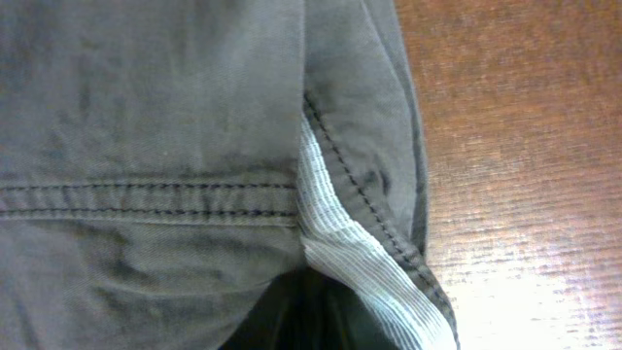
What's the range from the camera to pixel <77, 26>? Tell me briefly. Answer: Looks like 10.1 centimetres.
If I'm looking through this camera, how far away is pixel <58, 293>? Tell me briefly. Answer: Close to 11.0 centimetres.
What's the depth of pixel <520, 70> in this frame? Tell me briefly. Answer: 9.0 centimetres from the camera.
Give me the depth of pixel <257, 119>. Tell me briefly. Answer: Maybe 9.7 centimetres.
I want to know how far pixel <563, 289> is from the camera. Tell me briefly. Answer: Approximately 9.4 centimetres.
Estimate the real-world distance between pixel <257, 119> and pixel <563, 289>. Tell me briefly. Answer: Close to 10.6 centimetres.
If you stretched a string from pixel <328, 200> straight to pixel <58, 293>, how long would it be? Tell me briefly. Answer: Straight line: 10.2 centimetres.
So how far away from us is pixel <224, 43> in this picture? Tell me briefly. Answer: Roughly 9.5 centimetres from the viewpoint.
